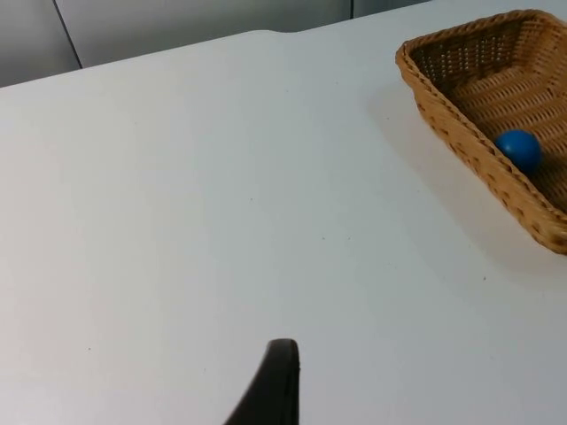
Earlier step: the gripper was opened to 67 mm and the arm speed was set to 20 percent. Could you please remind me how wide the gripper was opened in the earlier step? The gripper was opened to 67 mm.
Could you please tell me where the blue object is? Inside the wicker basket
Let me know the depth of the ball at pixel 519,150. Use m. About 0.513m
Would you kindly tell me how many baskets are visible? There is one basket.
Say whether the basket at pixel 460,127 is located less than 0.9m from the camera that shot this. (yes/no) Yes
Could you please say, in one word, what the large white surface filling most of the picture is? Table
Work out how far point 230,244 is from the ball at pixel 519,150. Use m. About 0.284m
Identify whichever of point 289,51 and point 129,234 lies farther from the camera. Point 289,51
